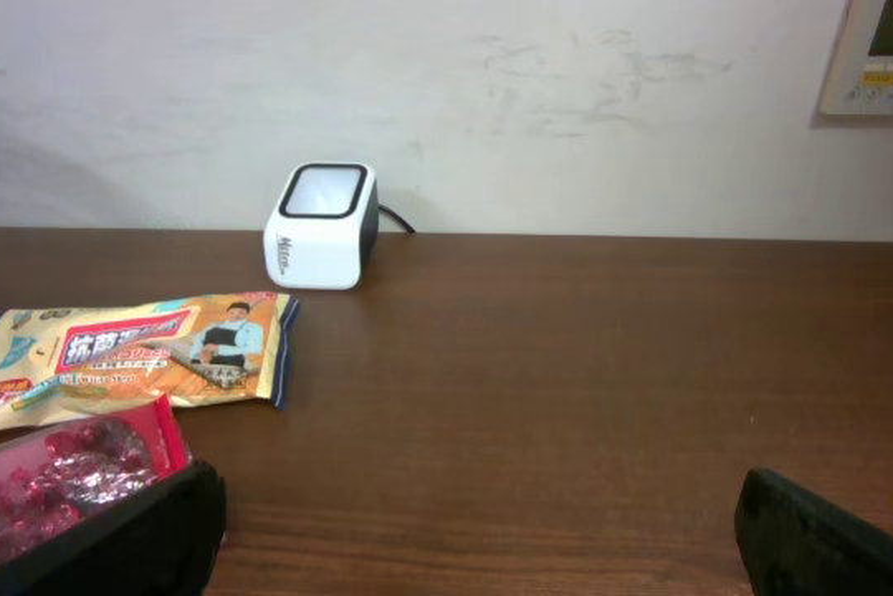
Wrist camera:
Operator: camera to the white barcode scanner distance pls
In inches, please.
Robot: 19.3
Operator: What's the approach-axis offset to the red snack packet from the fingertips? In inches, please.
Robot: 4.7
Operator: Estimate how far the red snack packet sits to the left or right of the gripper tips. In inches, please. Count right as positive.
Robot: -8.3
Operator: is the gripper right of the white barcode scanner
True or false?
Robot: True.
